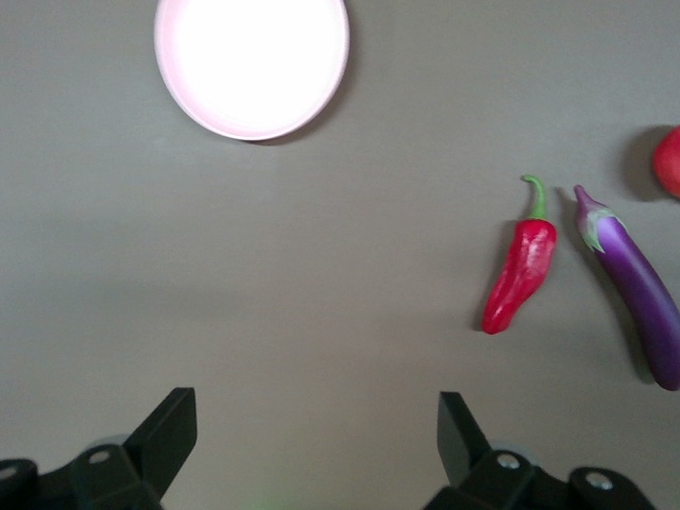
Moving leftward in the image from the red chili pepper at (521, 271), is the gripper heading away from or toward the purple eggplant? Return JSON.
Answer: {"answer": "away from"}
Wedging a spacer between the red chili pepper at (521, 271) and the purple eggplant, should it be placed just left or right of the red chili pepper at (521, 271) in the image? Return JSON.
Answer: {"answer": "right"}
